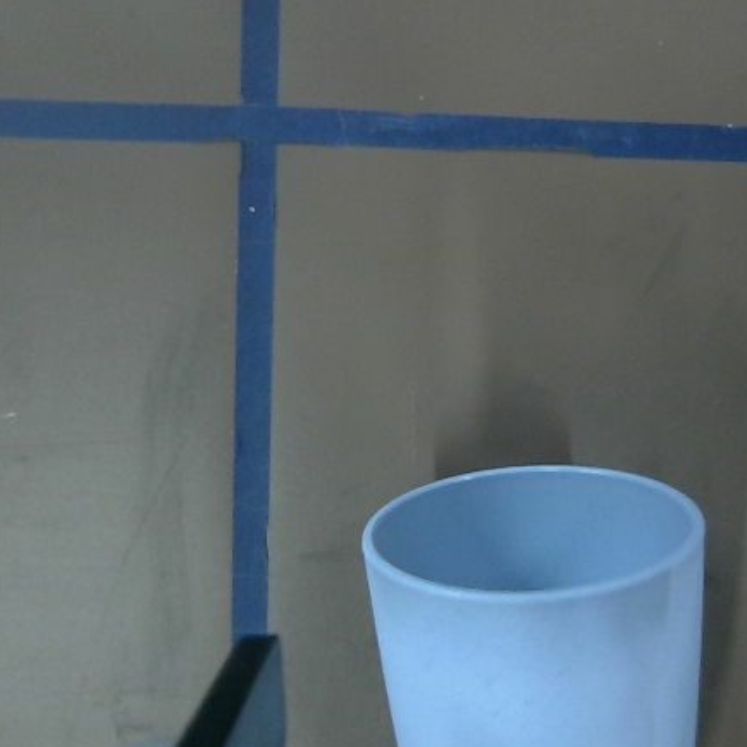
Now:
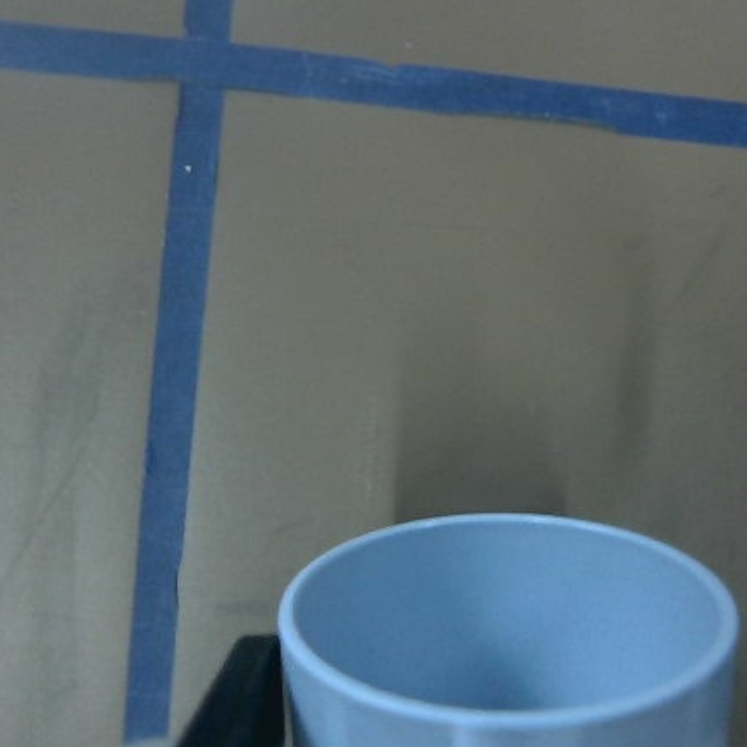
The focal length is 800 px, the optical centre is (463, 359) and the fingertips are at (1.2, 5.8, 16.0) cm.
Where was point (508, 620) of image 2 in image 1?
[531, 547]
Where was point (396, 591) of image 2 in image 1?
[443, 532]
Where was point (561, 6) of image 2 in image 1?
[541, 57]
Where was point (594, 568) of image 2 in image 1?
[597, 503]
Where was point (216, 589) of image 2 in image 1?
[298, 543]
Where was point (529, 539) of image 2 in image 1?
[543, 484]
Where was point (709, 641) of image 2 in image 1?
[682, 540]
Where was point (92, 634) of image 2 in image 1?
[201, 585]
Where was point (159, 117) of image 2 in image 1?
[226, 170]
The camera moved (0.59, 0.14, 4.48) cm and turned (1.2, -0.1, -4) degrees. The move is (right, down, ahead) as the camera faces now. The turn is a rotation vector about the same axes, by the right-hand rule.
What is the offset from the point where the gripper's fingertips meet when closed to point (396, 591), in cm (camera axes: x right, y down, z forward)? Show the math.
Match in image 1: (443, 532)
Lens distortion: small
Without the rotation = (443, 532) rotated by (-1.2, 0.1, 4) degrees = (432, 548)
Parallax in y = 548 - 591 = -43 px
Pixels from centre = 548 - 359 = 189 px
Depth = (focal length × move down - pixels from centre × move ahead) / parallax = (800 × 0.14 - 189 × 4.48) / (-43) = (112 - 846.72) / (-43) = -734.72 / (-43) = 17.1 cm
Right of the camera = (x - centre x) × depth / focal length = (396 - 463) × 17.1 / 800 = -1.4 cm
Down from the camera = (y - centre y) × depth / focal length = (591 - 359) × 17.1 / 800 = 5.0 cm
Offset = (right, down, depth) - fingertips = (-1.4, 5.0, 17.1) - (1.2, 5.8, 16.0) = (-2.6, -0.8, 1.1) cm
Between the fingers? maybe
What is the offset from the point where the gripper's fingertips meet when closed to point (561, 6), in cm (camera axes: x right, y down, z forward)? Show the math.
Match in image 1: (541, 57)
Lens distortion: small
Without the rotation = (541, 57) rotated by (-1.2, 0.1, 4) degrees = (562, 82)
Parallax in y = 82 - 6 = 76 px
Pixels from centre = 82 - 359 = -277 px
Depth = (focal length × move down - pixels from centre × move ahead) / parallax = (800 × 0.14 - (-277) × 4.48) / 76 = (112 - (-1240.96)) / 76 = 1352.96 / 76 = 17.8 cm
Right of the camera = (x - centre x) × depth / focal length = (561 - 463) × 17.8 / 800 = 2.2 cm
Down from the camera = (y - centre y) × depth / focal length = (6 - 359) × 17.8 / 800 = -7.9 cm
Offset = (right, down, depth) - fingertips = (2.2, -7.9, 17.8) - (1.2, 5.8, 16.0) = (1.0, -13.7, 1.8) cm
Between the fingers? no
